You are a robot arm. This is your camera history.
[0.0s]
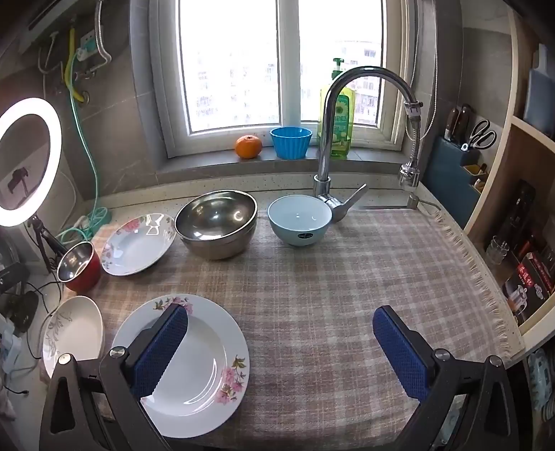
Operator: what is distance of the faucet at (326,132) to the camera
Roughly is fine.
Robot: About 38 cm from the camera.
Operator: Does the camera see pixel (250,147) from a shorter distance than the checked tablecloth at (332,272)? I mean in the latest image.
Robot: No
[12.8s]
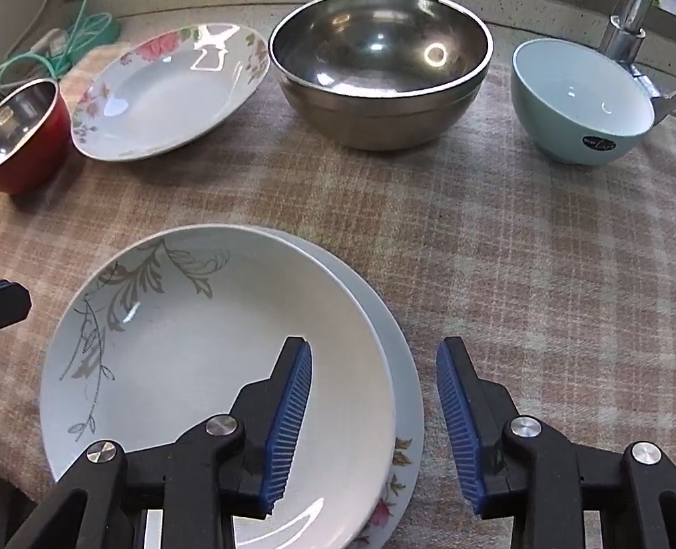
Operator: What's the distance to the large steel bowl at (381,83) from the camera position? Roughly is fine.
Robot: It's 28 cm away.
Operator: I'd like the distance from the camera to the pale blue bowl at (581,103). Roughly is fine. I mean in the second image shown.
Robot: Roughly 25 cm from the viewpoint.
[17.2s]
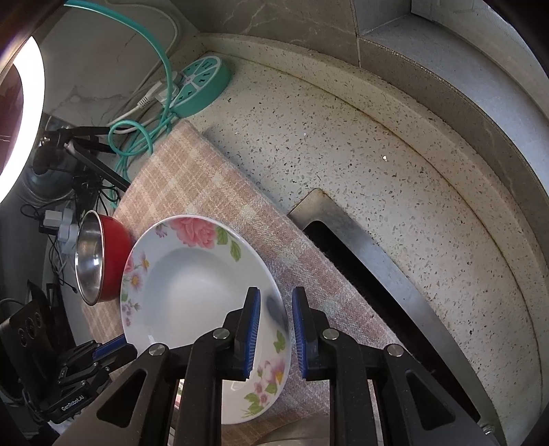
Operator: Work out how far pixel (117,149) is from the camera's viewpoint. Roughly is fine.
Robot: Estimated at 25 cm.
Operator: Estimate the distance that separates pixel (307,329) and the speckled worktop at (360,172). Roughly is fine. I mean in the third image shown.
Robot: Estimated: 15 cm.
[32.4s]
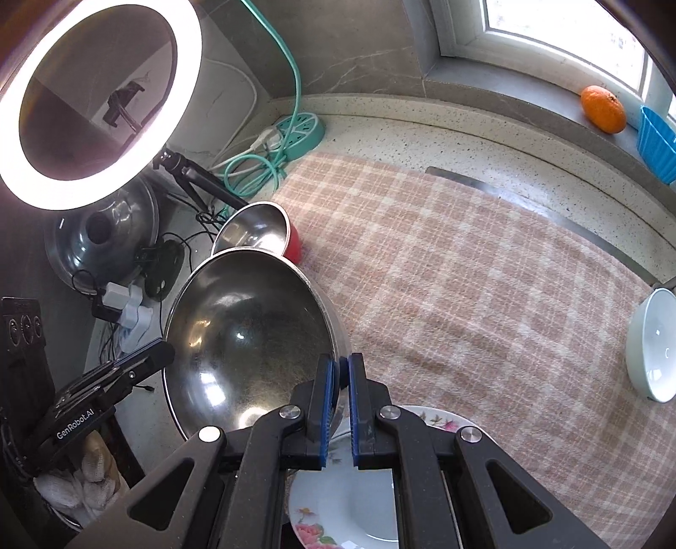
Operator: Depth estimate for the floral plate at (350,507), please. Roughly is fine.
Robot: 19 cm.
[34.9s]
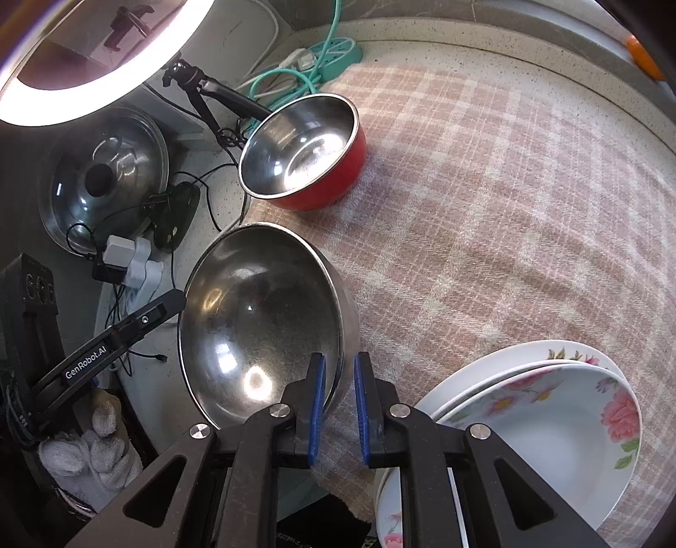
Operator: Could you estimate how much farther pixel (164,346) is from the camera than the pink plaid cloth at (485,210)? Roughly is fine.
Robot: Just about 19 cm.
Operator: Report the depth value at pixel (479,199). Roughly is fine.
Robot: The camera is 17 cm from pixel (479,199).
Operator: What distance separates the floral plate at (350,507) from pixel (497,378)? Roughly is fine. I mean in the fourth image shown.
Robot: Around 19 cm.
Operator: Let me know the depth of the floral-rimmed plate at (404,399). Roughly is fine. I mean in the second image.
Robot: 18 cm from the camera.
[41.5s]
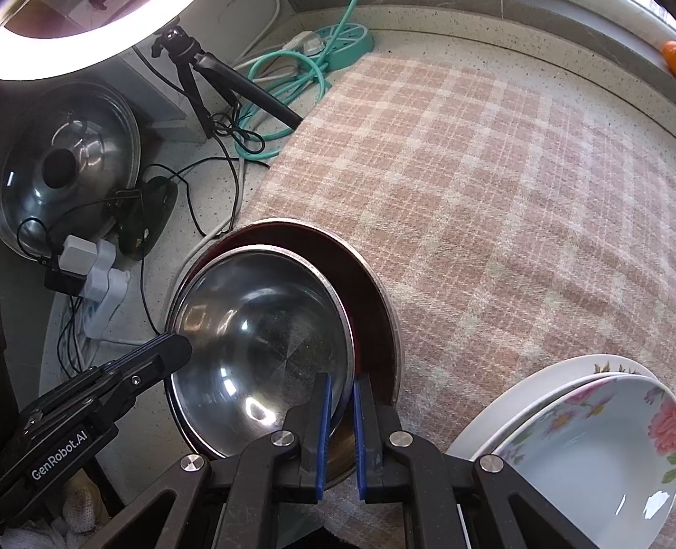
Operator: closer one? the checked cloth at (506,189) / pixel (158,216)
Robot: the checked cloth at (506,189)
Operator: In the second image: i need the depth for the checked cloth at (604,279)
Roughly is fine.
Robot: Its depth is about 22 cm.
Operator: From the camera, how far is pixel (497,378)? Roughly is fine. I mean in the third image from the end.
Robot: Roughly 20 cm from the viewpoint.
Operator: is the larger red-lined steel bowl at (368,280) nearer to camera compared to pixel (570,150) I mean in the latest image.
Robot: Yes
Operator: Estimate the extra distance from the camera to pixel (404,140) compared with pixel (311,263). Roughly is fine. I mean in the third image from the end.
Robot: Close to 5 cm.
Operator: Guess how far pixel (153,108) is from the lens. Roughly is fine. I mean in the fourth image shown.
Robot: About 19 cm.
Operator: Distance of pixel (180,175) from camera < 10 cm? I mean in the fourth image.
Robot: No
